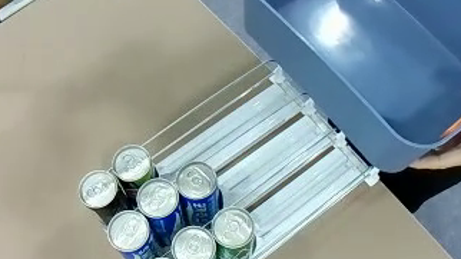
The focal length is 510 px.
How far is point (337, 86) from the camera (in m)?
0.512
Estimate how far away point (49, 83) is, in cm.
85.7
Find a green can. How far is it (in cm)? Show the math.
Pixel: (234, 226)
Endpoints: (215, 240), (256, 232)
Apparent size = √((256 - 215)² + (240 - 232)²) = 42 px
Physical size ≈ 4.9 cm
Depth = focal length × physical size / apparent size = 510 × 4.9 / 42 = 59.5 cm
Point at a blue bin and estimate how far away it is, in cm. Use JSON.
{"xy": [365, 26], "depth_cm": 61.7}
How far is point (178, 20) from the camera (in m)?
0.904
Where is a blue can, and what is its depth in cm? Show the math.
Pixel: (158, 195)
Endpoints: (148, 219), (177, 202)
Apparent size = √((177 - 148)² + (219 - 202)²) = 34 px
Physical size ≈ 4.1 cm
Depth = focal length × physical size / apparent size = 510 × 4.1 / 34 = 61.5 cm
